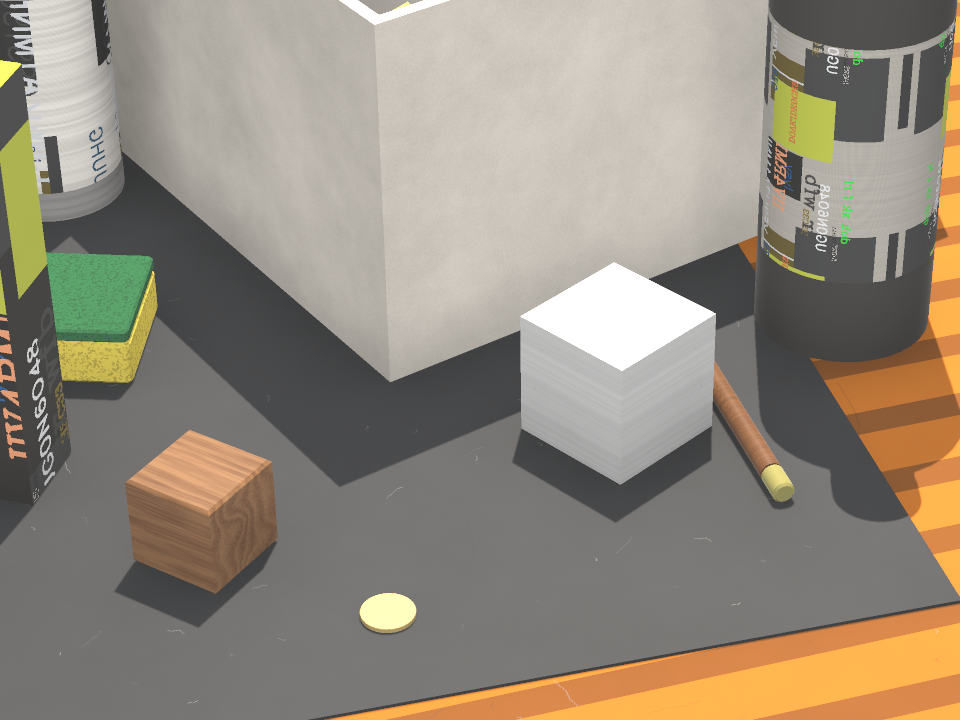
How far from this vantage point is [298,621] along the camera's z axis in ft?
3.371

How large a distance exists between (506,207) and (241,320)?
0.442ft

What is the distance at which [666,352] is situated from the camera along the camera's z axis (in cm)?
108.0

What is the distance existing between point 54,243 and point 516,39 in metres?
0.268

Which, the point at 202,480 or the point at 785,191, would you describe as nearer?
the point at 202,480

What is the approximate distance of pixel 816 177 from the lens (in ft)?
3.661

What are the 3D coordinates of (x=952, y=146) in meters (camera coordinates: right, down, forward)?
(0.228, -0.103, 1.313)

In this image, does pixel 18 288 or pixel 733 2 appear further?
pixel 733 2

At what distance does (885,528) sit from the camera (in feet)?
3.503

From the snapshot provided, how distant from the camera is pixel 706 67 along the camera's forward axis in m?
1.176

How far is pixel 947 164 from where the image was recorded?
1.299 metres

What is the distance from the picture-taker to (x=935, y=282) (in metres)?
1.215

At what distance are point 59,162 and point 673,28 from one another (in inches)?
11.66

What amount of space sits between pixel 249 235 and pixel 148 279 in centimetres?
6.4

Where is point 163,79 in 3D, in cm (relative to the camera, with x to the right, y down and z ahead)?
(-14.5, -12.9, 124.9)

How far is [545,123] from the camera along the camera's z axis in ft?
3.730

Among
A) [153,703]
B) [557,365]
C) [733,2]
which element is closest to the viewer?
[153,703]
